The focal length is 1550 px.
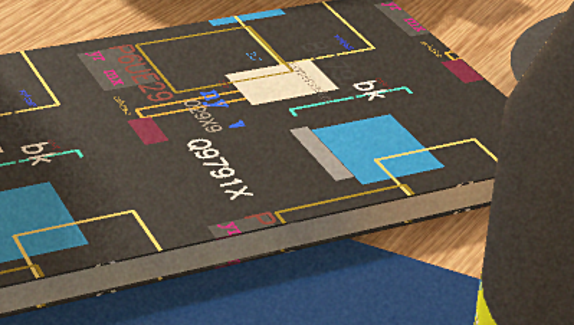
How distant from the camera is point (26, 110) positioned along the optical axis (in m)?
0.63

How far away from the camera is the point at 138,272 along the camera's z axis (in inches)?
21.65

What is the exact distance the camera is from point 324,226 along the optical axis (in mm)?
577

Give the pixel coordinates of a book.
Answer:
[189, 147]

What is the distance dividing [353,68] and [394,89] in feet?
0.08

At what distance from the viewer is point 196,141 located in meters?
0.61

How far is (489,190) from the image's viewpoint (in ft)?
1.99

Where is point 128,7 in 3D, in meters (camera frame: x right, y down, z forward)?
(-0.076, -0.074, 0.751)

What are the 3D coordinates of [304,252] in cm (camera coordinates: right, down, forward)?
(0.6, 3.3, 57.4)

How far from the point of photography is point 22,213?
56.4 cm

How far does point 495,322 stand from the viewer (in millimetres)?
293

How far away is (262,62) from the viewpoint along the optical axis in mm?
674
